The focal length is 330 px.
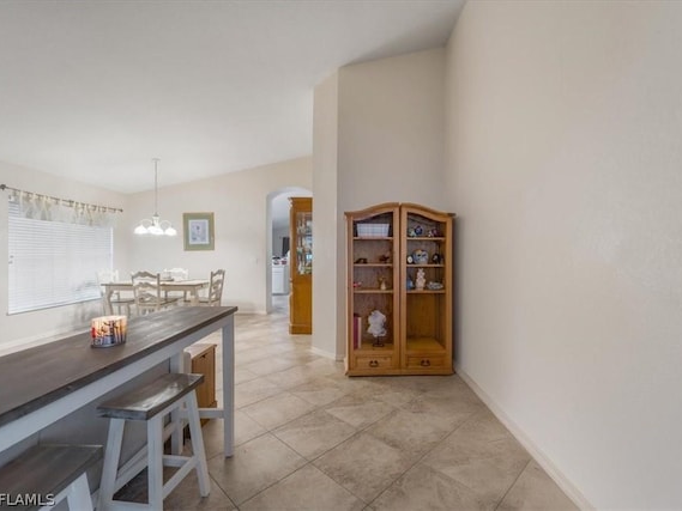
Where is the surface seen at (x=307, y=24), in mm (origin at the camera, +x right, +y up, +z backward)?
(-271, 1907, -2769)

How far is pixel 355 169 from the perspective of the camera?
3.56m

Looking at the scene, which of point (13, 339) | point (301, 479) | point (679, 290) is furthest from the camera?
point (13, 339)

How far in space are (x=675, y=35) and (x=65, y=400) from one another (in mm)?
2115

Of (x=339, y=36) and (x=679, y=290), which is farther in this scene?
(x=339, y=36)

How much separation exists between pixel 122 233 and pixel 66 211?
4.29ft

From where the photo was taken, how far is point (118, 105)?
3.36 m

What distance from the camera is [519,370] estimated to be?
6.66ft

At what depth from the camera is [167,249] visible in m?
6.45

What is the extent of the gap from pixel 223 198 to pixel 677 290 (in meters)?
6.40

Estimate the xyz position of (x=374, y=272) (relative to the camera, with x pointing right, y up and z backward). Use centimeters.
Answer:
(36, -18, -347)

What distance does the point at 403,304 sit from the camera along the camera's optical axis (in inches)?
122

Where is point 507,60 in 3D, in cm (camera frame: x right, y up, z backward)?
(112, 131, -219)

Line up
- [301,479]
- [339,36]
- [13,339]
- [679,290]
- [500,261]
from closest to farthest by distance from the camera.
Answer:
1. [679,290]
2. [301,479]
3. [500,261]
4. [339,36]
5. [13,339]

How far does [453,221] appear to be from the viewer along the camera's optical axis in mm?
3188

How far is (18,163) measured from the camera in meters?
4.35

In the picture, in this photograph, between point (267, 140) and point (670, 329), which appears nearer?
point (670, 329)

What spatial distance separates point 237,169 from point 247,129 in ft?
6.00

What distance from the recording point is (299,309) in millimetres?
4836

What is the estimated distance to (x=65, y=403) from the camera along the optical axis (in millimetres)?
918

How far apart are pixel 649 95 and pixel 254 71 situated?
122 inches

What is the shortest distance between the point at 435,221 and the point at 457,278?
59 cm

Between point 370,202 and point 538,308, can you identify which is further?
point 370,202
